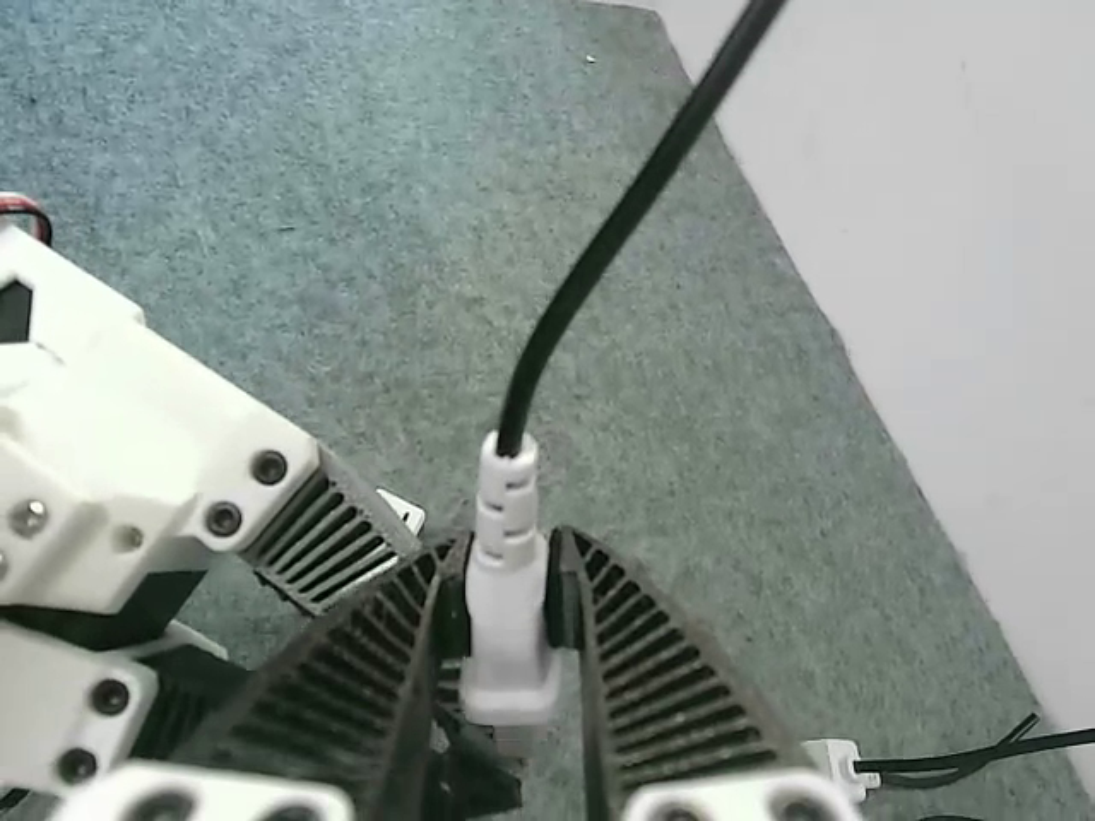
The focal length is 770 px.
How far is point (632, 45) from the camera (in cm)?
70.0
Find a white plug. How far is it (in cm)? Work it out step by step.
Location: (510, 674)
Opposite edges: (465, 578), (544, 582)
Span in the image = √((544 − 465)² + (582 − 578)²) = 79 px
True span ≈ 1.2 cm
Depth = focal length × true span / span in the image = 770 × 1.2 / 79 = 11.7 cm
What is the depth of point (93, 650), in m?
0.119
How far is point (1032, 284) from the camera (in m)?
0.481
